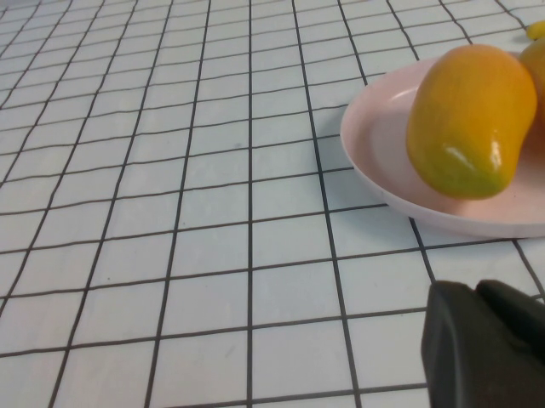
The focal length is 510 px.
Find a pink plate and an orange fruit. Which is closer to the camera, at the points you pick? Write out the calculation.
Pink plate: at (383, 162), depth ~ 33.2 cm
Orange fruit: at (473, 119), depth ~ 26.2 cm
Comparison: 26.2 < 33.2
Answer: orange fruit
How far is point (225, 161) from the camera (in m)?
0.370
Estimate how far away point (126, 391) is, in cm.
24.5
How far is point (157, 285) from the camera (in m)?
0.292
